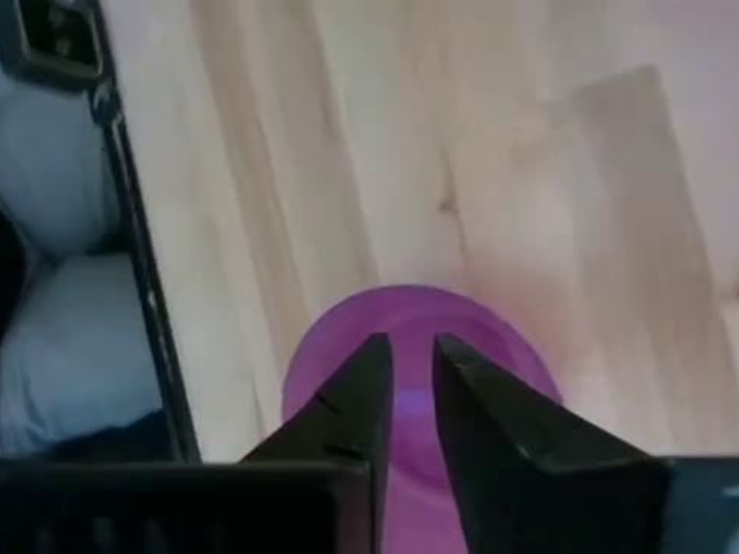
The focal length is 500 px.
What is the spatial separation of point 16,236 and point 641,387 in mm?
700

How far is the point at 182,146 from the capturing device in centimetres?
29.4

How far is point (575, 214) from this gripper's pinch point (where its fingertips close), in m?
0.136

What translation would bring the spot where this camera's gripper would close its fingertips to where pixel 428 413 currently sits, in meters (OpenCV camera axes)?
(0.018, 0.048, 0.136)

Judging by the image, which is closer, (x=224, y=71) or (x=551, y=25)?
(x=551, y=25)

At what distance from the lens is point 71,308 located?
0.557 meters

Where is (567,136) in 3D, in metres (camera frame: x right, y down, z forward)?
(0.084, -0.059, 0.210)

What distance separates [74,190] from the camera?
0.599 meters

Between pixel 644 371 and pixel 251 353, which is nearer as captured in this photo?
pixel 644 371

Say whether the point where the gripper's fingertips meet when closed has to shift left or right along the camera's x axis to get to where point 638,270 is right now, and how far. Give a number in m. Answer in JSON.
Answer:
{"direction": "right", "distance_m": 0.099}

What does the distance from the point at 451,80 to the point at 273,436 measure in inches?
8.10

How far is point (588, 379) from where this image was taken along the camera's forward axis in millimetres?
216

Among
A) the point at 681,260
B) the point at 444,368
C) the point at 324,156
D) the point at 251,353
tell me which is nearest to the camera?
the point at 444,368

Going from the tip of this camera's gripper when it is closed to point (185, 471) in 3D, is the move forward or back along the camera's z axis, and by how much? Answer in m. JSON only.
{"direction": "back", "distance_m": 0.074}

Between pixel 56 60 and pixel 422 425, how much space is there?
0.280m

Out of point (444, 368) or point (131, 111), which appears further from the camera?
point (131, 111)

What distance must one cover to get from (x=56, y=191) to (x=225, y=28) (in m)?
0.445

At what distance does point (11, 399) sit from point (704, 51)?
0.696 meters

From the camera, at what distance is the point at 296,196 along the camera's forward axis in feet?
0.886

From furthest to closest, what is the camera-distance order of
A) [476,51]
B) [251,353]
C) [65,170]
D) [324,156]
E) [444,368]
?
[65,170] > [251,353] > [324,156] > [476,51] > [444,368]

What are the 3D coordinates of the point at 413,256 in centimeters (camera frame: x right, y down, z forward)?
(2.2, -1.0, 24.7)

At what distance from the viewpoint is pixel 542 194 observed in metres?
0.217

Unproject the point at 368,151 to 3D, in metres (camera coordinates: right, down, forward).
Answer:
(0.000, -0.063, 0.250)

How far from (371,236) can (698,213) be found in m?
0.141

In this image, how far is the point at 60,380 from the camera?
54.9 cm

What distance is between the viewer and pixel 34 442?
0.575m

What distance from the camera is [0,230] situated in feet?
2.009
